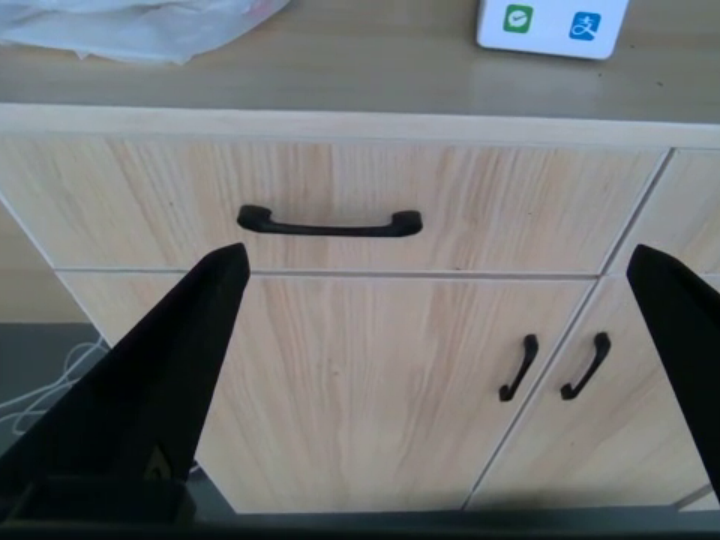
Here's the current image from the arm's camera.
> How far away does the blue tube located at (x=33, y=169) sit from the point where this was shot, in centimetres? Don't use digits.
Not visible.
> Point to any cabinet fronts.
(x=377, y=377)
